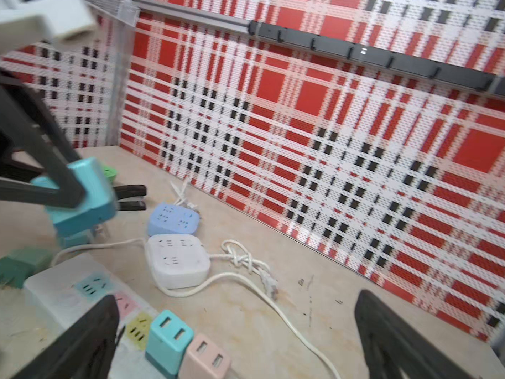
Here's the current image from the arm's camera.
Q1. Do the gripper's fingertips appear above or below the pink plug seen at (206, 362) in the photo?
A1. above

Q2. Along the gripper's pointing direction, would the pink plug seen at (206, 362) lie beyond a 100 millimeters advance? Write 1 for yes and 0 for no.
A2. 0

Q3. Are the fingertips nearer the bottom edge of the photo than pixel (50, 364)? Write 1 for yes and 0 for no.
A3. 0

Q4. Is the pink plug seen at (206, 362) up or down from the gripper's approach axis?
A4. down

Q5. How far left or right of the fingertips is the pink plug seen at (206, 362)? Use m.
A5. left: 0.02 meters

